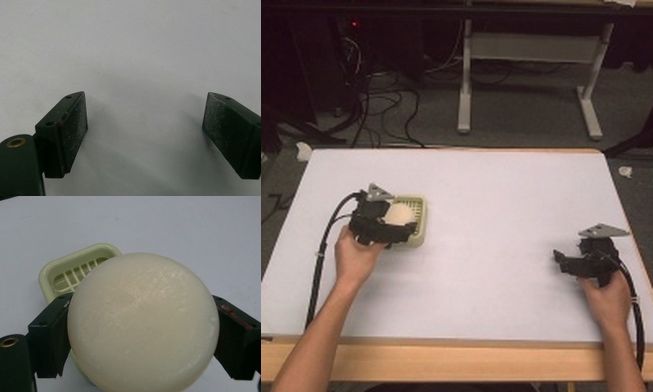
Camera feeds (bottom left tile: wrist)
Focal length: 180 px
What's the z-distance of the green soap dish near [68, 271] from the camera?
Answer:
0.179 metres.
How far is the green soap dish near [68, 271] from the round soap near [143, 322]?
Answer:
0.137 metres.
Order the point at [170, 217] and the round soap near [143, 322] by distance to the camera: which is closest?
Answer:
The round soap near [143, 322].
